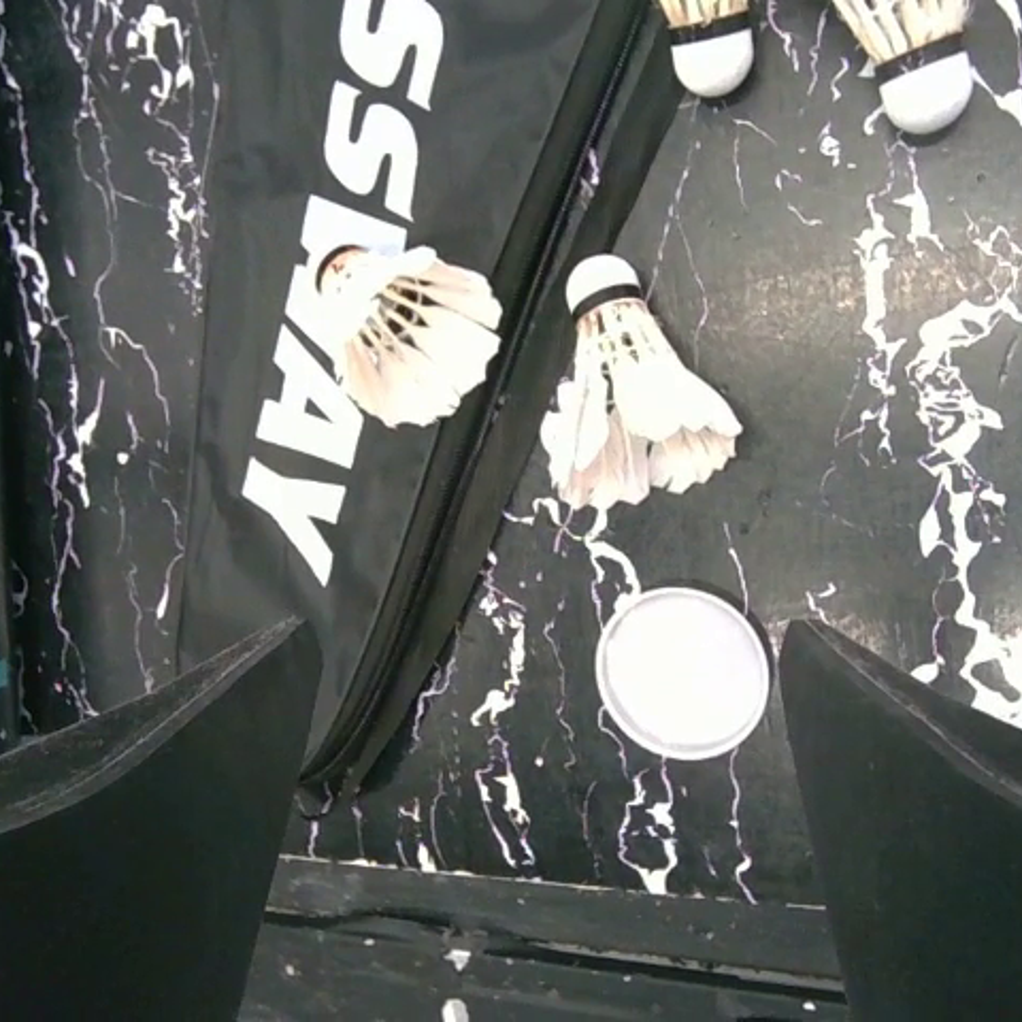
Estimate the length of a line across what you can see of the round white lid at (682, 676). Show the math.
Actual size ≈ 6.7 cm
Endpoints: (682, 588), (682, 759)
Apparent size = 759 − 588 = 171 px
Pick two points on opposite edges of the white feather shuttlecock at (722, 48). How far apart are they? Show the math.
Actual size ≈ 2.7 cm
Endpoints: (671, 48), (754, 48)
Apparent size = 754 − 671 = 83 px
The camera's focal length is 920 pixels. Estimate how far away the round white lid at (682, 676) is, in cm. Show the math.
Distance from the camera = focal length × actual size / apparent size = 920 × 6.7 / 171 = 36.0 cm
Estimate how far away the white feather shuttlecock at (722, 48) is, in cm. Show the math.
Distance from the camera = focal length × actual size / apparent size = 920 × 2.7 / 83 = 29.9 cm
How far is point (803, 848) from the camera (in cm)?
34.3
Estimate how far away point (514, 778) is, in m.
0.385
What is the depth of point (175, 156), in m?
0.409
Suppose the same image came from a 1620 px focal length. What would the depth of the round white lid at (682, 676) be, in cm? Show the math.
Distance from the camera = focal length × actual size / apparent size = 1620 × 6.7 / 171 = 63.5 cm
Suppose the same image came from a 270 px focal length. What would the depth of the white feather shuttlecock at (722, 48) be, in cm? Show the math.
Distance from the camera = focal length × actual size / apparent size = 270 × 2.7 / 83 = 8.8 cm
